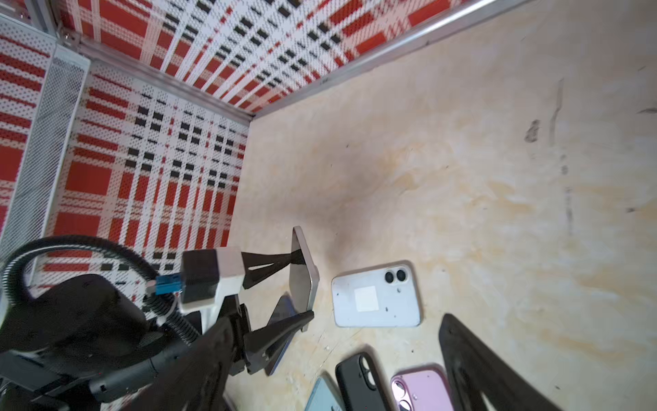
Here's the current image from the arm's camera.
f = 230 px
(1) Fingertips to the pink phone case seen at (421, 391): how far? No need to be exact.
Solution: ~25cm
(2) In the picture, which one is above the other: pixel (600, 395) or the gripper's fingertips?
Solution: the gripper's fingertips
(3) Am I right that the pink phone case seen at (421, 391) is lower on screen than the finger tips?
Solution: yes
